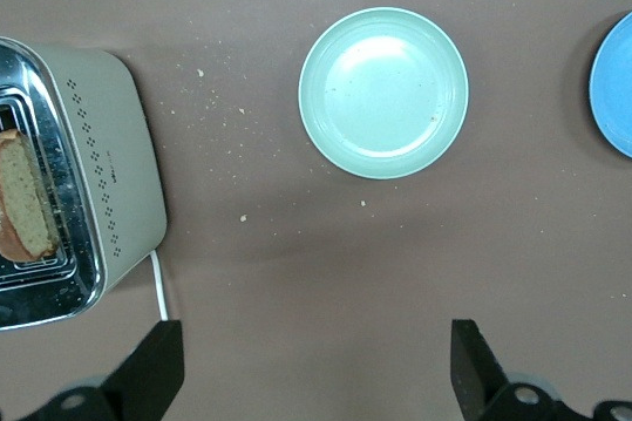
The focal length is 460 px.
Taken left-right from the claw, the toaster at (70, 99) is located 22.5 cm left.
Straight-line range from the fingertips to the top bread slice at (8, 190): 30.2 cm.
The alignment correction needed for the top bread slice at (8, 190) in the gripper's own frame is 24.4 cm left and 2.2 cm up.
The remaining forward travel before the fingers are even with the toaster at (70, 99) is 22.8 cm.
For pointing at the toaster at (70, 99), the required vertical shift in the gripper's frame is up.
